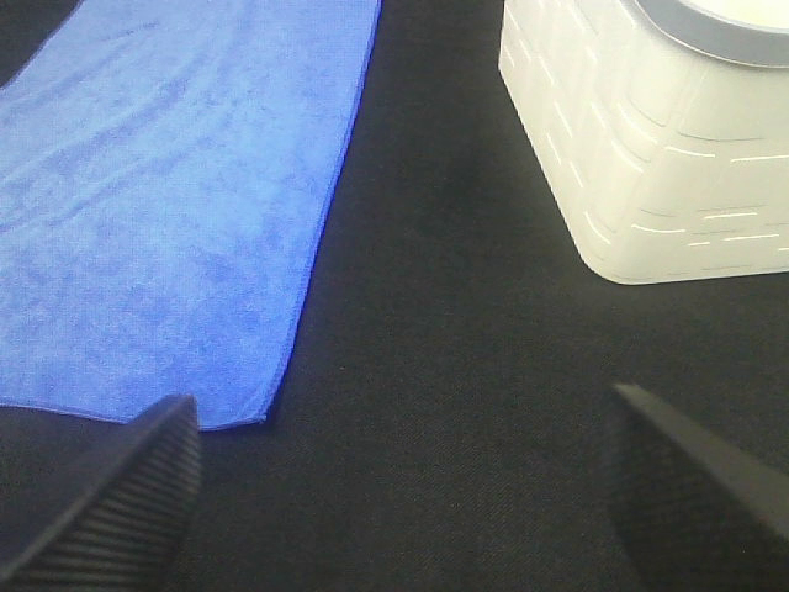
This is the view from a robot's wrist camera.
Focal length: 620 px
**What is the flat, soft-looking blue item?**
A cloth or towel

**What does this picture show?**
A blue cloth and part of a white container rest on a dark surface, with two ridged dark gripper fingers at the lower edges.

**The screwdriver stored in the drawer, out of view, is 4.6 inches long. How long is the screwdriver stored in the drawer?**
4.6 inches

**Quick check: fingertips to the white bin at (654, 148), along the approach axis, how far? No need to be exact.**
approx. 24 cm

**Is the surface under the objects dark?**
Yes, the surface is dark.

